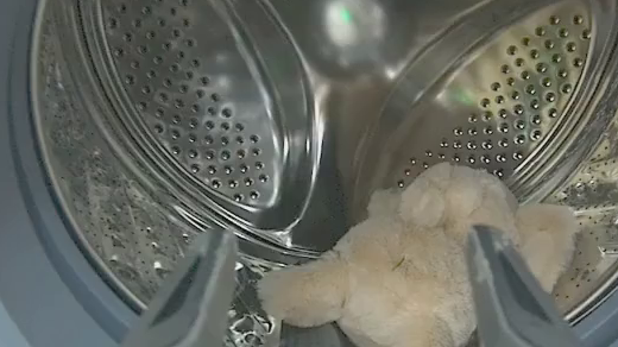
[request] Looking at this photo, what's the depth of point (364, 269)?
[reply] 48 centimetres
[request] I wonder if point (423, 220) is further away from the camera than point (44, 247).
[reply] yes
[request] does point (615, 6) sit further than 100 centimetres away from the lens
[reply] no
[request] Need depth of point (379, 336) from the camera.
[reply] 47 centimetres
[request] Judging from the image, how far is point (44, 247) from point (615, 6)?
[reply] 51 centimetres
